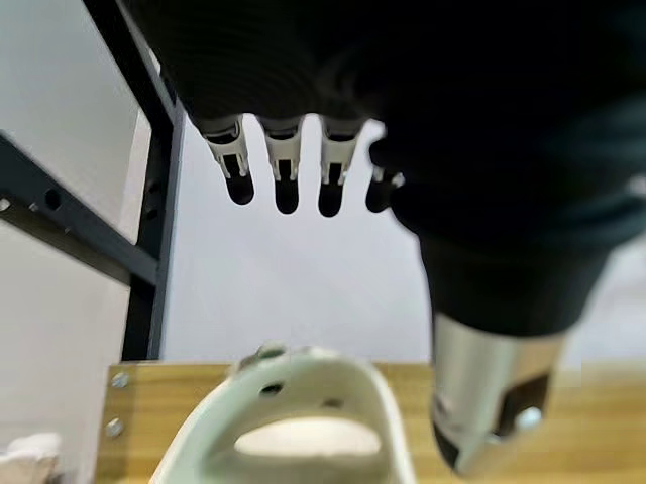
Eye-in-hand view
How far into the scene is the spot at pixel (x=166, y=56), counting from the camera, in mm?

about 65 mm

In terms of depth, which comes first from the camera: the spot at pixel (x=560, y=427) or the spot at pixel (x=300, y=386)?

the spot at pixel (x=300, y=386)

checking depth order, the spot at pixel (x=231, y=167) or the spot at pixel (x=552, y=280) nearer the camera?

the spot at pixel (x=552, y=280)

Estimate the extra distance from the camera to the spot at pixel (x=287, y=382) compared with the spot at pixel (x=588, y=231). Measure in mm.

about 118 mm

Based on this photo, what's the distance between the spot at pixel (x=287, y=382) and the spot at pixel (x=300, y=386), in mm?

about 7 mm

